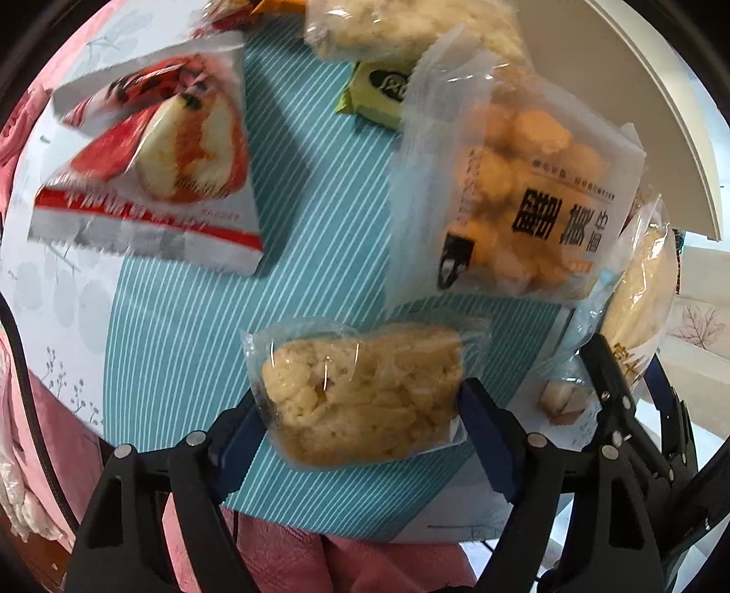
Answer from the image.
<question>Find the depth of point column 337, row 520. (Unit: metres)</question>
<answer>0.122</answer>
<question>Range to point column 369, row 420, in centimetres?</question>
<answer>9.2</answer>
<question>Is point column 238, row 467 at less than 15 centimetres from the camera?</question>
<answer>yes</answer>
